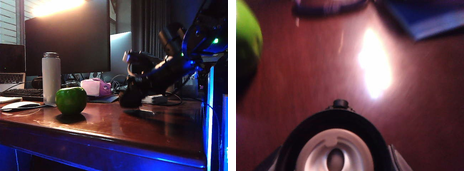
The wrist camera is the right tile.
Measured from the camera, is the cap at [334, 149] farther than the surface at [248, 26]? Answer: Nope
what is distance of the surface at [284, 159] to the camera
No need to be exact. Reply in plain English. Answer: It's roughly 0.09 m from the lens.
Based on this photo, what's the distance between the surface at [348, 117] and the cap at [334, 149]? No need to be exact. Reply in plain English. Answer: The distance is about 0.02 m.
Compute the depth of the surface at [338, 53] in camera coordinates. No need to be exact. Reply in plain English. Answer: Around 0.20 m.
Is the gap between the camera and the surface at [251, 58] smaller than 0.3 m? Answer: Yep
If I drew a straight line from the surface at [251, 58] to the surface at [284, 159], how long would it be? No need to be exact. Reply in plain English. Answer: Best guess: 0.11 m.
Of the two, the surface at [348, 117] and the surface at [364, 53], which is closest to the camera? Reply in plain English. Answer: Closer: the surface at [348, 117]
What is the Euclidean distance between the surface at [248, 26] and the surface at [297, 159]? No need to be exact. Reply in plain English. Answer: Just about 0.12 m.
